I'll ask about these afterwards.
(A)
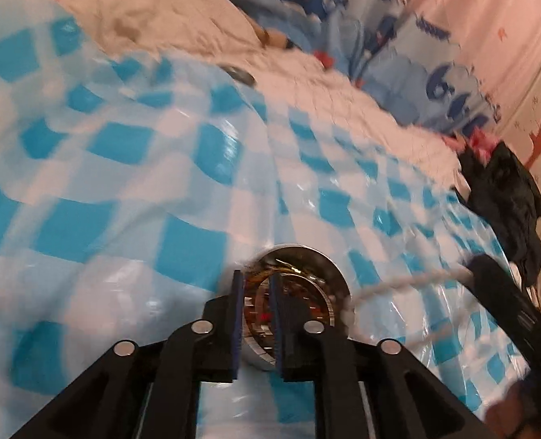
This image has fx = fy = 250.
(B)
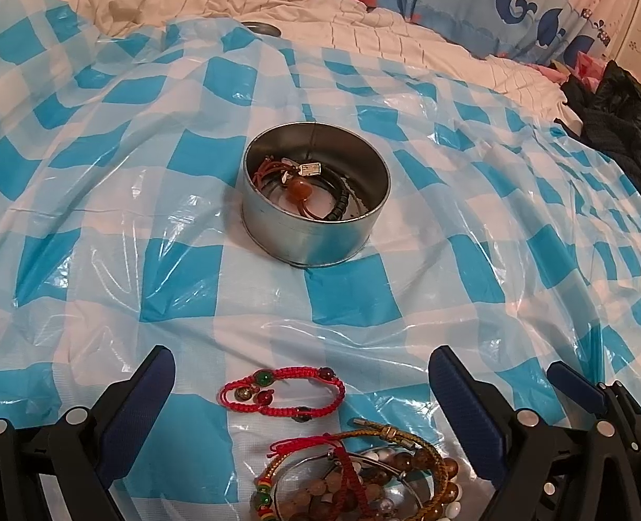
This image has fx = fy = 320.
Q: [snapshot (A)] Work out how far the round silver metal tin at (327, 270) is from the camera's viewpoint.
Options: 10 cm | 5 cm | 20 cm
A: 20 cm
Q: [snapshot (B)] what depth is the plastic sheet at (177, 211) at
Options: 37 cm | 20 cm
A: 20 cm
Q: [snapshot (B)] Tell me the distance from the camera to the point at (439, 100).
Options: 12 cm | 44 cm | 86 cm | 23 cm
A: 44 cm
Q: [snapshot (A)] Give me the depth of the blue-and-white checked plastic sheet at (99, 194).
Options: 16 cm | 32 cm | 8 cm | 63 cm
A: 16 cm
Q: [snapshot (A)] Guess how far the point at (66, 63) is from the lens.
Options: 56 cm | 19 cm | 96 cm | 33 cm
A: 19 cm
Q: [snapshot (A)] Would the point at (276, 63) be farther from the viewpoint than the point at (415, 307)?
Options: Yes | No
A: Yes
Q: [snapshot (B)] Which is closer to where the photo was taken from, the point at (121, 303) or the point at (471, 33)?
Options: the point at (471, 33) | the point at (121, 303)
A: the point at (121, 303)
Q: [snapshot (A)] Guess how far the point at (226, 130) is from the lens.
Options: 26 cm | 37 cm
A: 26 cm
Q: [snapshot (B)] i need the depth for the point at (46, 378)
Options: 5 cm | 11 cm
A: 11 cm
